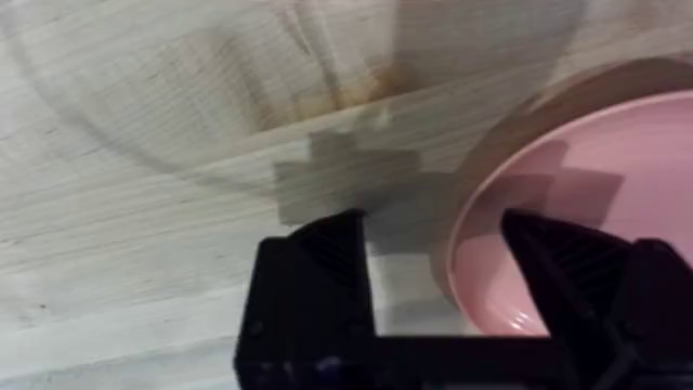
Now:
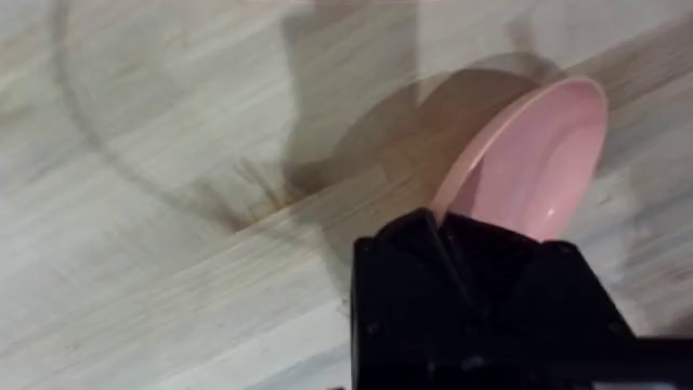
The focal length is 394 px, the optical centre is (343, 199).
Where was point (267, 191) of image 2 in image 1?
[329, 74]
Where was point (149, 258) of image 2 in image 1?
[127, 142]
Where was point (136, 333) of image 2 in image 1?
[102, 243]
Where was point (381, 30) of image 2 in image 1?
out of view
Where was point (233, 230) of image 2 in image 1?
[260, 126]
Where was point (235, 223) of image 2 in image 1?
[265, 116]
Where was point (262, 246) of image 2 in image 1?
[299, 161]
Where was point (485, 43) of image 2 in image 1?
out of view
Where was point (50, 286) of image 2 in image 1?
out of view
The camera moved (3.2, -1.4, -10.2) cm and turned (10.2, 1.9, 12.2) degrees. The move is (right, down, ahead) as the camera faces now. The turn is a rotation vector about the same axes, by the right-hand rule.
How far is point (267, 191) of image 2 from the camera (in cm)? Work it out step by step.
Same point in image 1: (329, 74)
Lens distortion: small
Without the rotation = (329, 74) rotated by (-10.2, -1.9, -12.2) degrees = (299, 154)
Parallax in y = 154 − 191 = -37 px
Pixels from centre = 154 − 199 = -45 px
Depth = (focal length × move down − pixels from centre × move ahead) / parallax = (394 × (-1.4) − (-45) × (-10.2)) / (-37) = (-551.6 − 459) / (-37) = -1010.6 / (-37) = 27.3 cm
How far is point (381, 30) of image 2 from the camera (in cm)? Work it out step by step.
Same point in image 1: out of view, so can't triangulate
Estimated depth ≈ 23.8 cm
